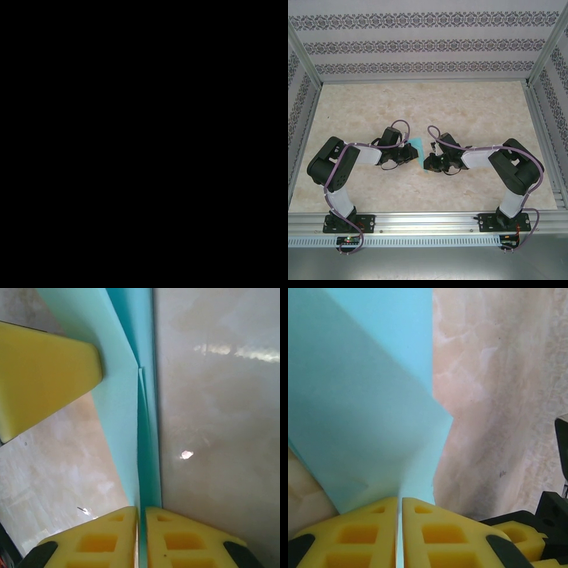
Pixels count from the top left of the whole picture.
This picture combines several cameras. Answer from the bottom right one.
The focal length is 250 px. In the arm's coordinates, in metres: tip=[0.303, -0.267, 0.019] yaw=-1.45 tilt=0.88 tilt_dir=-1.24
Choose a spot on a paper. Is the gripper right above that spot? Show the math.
Paper: at (358, 370)
Going straight down, the gripper lands at: (389, 503)
Offset right in the picture ≈ -0.010 m
Offset up in the picture ≈ 0.051 m
Picture right, in the arm's axes = (cos(yaw), sin(yaw)) = (cos(-1.45), sin(-1.45)) = (0.121, -0.993)
Picture up, in the arm's axes = (-sin(yaw), cos(yaw)) = (0.993, 0.121)
Move = offset right × picture right + offset up × picture up = -0.010 × (0.121, -0.993) + 0.051 × (0.993, 0.121) = (0.049, 0.016) m
Target = tip + move = (0.303, -0.267) + (0.049, 0.016) = (0.352, -0.251) m
Distance to move = √(0.049² + 0.016²) = 0.052 m
Lined up (within 0.02 m)? 0.052 ≥ 0.02, so no
